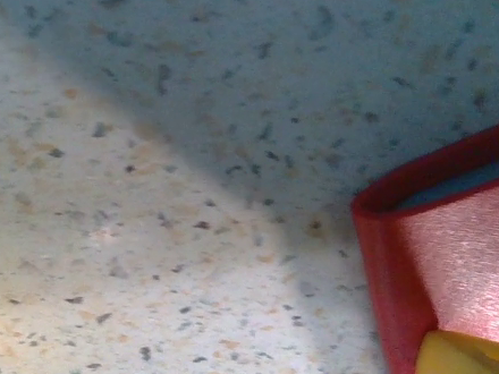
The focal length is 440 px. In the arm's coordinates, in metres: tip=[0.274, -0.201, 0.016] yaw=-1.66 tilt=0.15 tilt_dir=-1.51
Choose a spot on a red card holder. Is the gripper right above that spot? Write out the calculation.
Red card holder: pixel (462, 262)
Going straight down, the gripper lands at: (193, 331)
Gap right in the picture: about 0.050 m
Gap up in the picture: about 0.023 m
Picture right, in the arm's axes = (cos(yaw), sin(yaw)) = (cos(-1.66), sin(-1.66)) = (-0.089, -0.996)
Picture up, in the arm's axes = (-sin(yaw), cos(yaw)) = (0.996, -0.089)
Move = gap right * picture right + gap up * picture up = 0.050 * (-0.089, -0.996) + 0.023 * (0.996, -0.089) = (0.018, -0.052) m
Goal = tip + move = (0.274, -0.201) + (0.018, -0.052) = (0.292, -0.253) m
Length of the move = sqrt(0.018^2 + (-0.052)^2) = 0.055 m
Lined up (within 0.02 m)? 0.055 >= 0.02, so no
